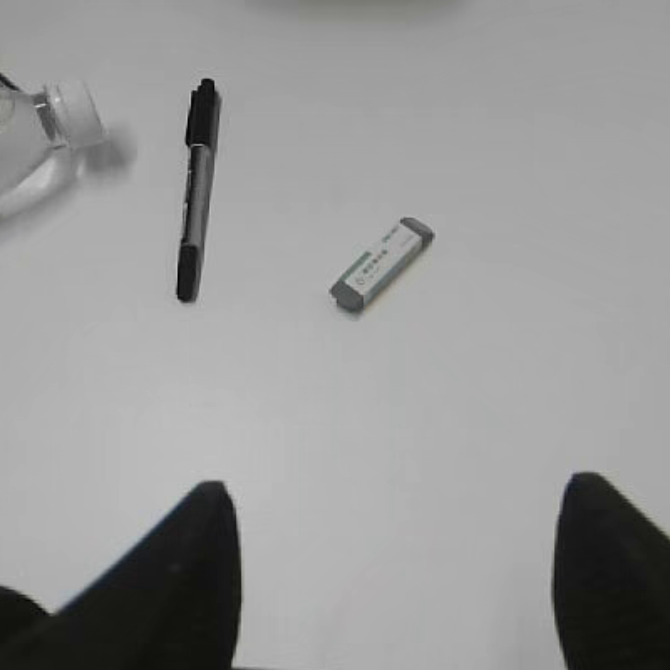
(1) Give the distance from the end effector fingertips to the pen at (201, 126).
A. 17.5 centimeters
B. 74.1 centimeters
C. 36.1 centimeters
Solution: C. 36.1 centimeters
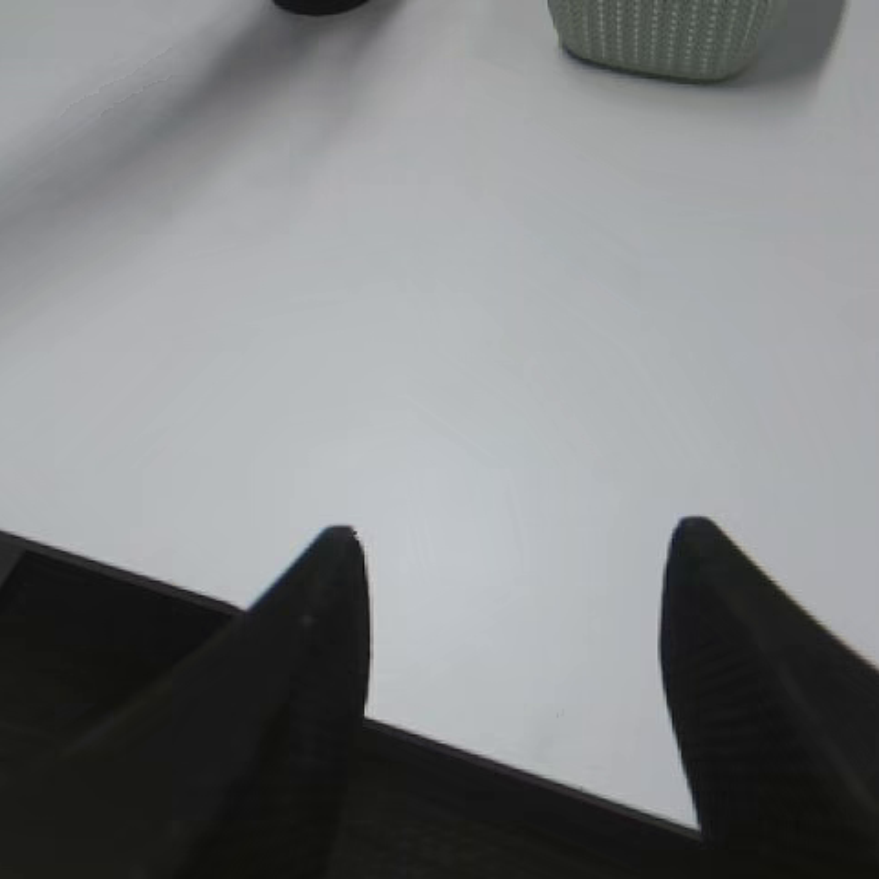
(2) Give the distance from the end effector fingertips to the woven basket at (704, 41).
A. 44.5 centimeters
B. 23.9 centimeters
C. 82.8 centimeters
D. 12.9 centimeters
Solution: A. 44.5 centimeters
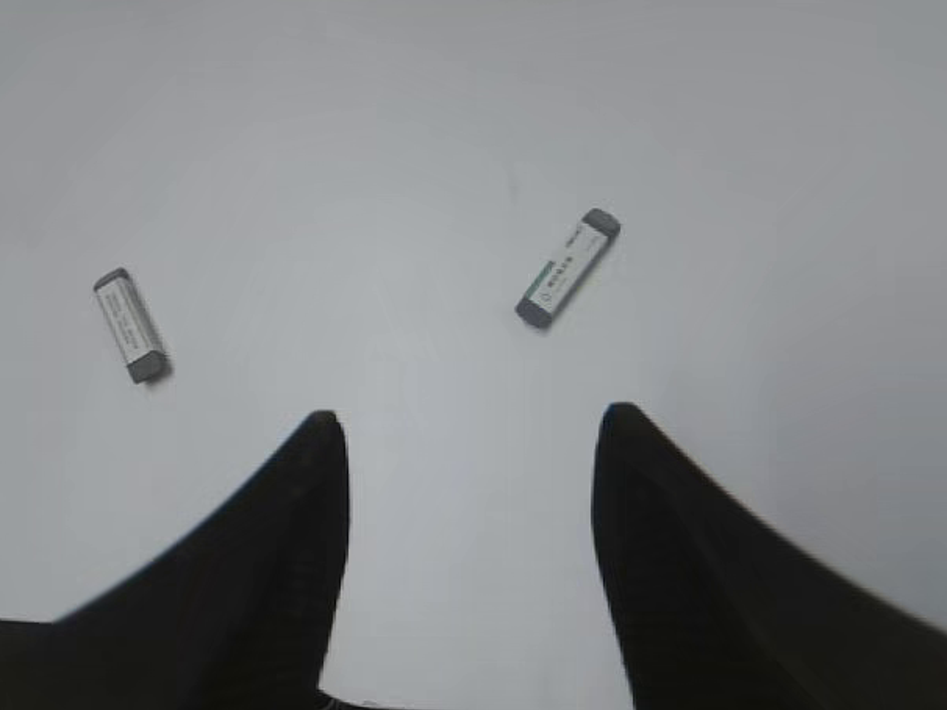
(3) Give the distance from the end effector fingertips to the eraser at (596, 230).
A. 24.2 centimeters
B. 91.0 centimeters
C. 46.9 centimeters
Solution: A. 24.2 centimeters
